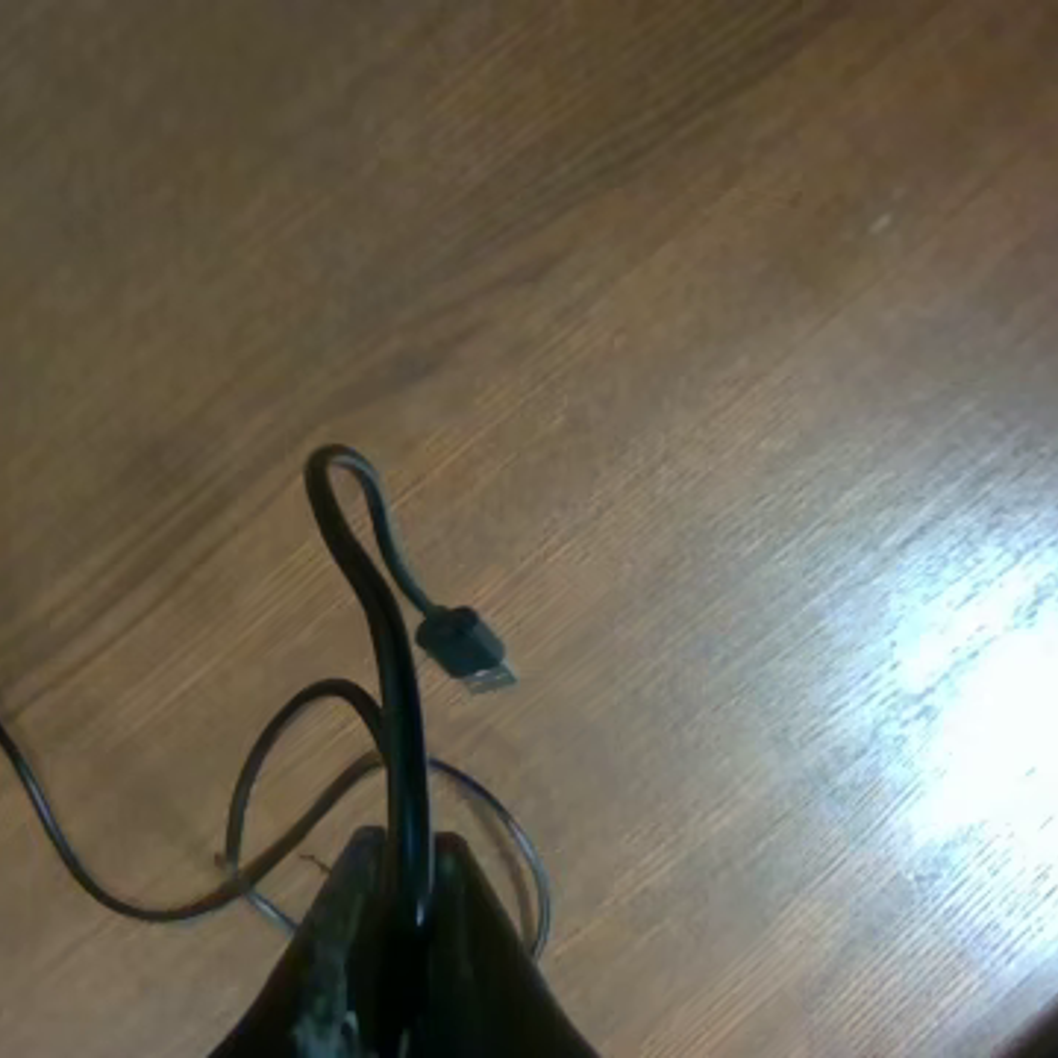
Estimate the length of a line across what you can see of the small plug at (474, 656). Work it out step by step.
Physical span ≈ 3.6 cm
Edges: (432, 614), (505, 687)
Span in the image = √((505 - 432)² + (687 - 614)²) = 103 px
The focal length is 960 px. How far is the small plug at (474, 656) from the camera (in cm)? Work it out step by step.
Depth = focal length × physical span / span in the image = 960 × 3.6 / 103 = 33.6 cm
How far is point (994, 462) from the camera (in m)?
0.330
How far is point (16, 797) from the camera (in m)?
0.324
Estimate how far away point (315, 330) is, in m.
0.326
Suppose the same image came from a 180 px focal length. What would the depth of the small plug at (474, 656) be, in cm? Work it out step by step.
Depth = focal length × physical span / span in the image = 180 × 3.6 / 103 = 6.3 cm
